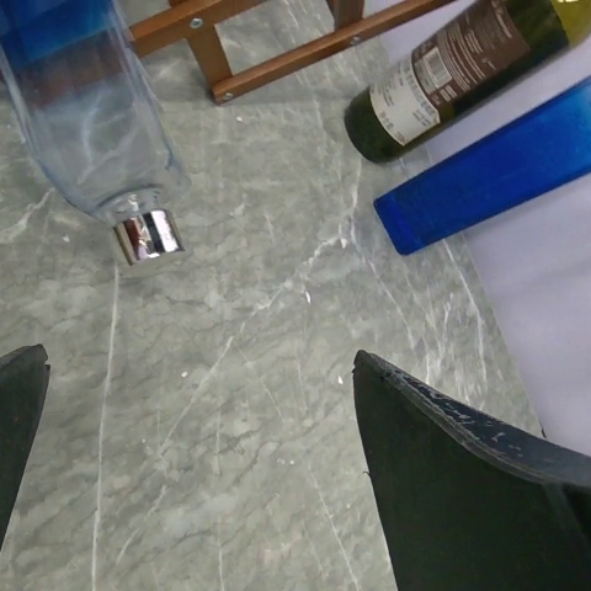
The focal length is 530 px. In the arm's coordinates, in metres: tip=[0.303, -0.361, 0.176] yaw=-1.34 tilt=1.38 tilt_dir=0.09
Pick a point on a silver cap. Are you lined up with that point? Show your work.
Silver cap: pixel (144, 235)
Spot straight below the gripper: (29, 443)
Gap right in the picture ≈ 0.014 m
Gap up in the picture ≈ 0.081 m
Picture right, in the arm's axes = (cos(yaw), sin(yaw)) = (cos(-1.34), sin(-1.34)) = (0.229, -0.973)
Picture up, in the arm's axes = (-sin(yaw), cos(yaw)) = (0.973, 0.229)
Move = gap right × picture right + gap up × picture up = 0.014 × (0.229, -0.973) + 0.081 × (0.973, 0.229) = (0.082, 0.005) m
New position = tip + move = (0.303, -0.361) + (0.082, 0.005) = (0.385, -0.356) m
Length of the move = √(0.082² + 0.005²) = 0.082 m
Lined up (within 0.02 m)? 0.082 ≥ 0.02, so no
